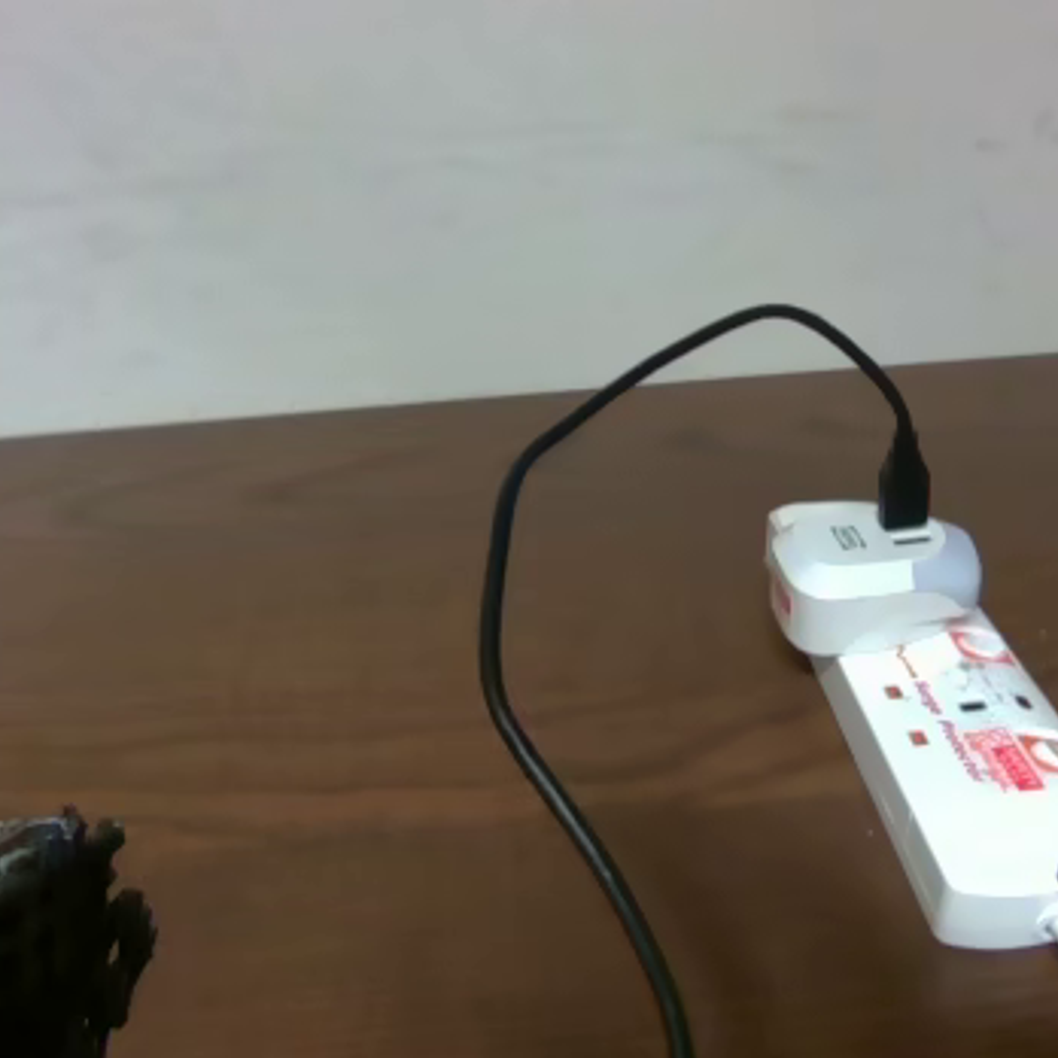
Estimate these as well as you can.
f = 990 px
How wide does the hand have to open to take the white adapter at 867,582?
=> 0.071 m
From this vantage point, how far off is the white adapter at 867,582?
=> 0.336 m
